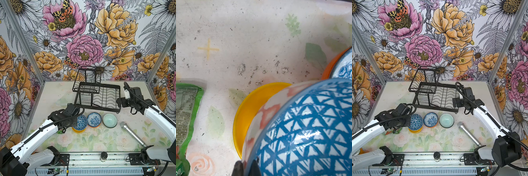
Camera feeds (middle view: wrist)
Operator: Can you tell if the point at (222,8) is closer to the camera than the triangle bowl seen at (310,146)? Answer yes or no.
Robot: no
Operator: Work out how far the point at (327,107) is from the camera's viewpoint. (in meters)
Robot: about 0.141 m
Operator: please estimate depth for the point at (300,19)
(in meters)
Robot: about 0.236 m
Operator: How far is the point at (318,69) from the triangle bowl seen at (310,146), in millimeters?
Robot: about 133 mm
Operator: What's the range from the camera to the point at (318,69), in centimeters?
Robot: about 24.3 cm
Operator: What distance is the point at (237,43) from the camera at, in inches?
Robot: about 8.6 in
